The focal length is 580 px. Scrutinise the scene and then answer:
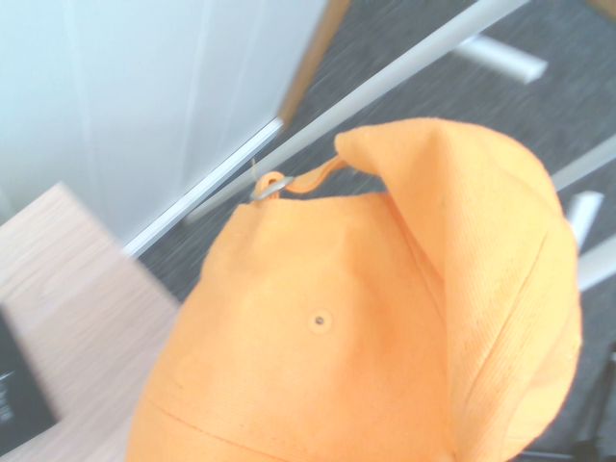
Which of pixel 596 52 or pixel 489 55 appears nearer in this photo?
pixel 489 55

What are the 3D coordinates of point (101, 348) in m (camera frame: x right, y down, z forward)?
(-0.157, 0.093, 0.445)

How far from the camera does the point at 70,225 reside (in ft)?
1.528

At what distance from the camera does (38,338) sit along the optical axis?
43.5 centimetres

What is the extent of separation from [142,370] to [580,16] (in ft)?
5.482

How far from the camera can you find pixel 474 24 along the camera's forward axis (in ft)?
1.223

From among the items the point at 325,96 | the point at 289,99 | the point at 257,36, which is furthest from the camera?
the point at 325,96

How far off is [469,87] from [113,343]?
4.166ft

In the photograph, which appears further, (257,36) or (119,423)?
(257,36)

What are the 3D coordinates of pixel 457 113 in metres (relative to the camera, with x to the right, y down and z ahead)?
(0.372, -0.283, 1.470)

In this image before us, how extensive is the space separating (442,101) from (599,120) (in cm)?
46.2

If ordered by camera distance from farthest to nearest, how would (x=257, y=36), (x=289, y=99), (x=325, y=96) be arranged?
(x=325, y=96)
(x=289, y=99)
(x=257, y=36)

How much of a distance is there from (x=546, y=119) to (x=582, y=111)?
4.77 inches

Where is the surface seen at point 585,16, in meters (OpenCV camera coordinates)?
(0.786, -0.595, 1.675)

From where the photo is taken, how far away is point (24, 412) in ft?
1.372

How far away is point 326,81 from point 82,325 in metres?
1.072

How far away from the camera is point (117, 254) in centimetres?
46.9

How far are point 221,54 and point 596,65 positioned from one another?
131.5 cm

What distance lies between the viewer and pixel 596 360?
143.6cm

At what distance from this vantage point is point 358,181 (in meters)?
1.387

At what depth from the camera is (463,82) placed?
149.8 centimetres

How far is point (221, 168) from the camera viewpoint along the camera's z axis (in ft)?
3.735

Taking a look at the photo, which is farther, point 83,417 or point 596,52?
point 596,52
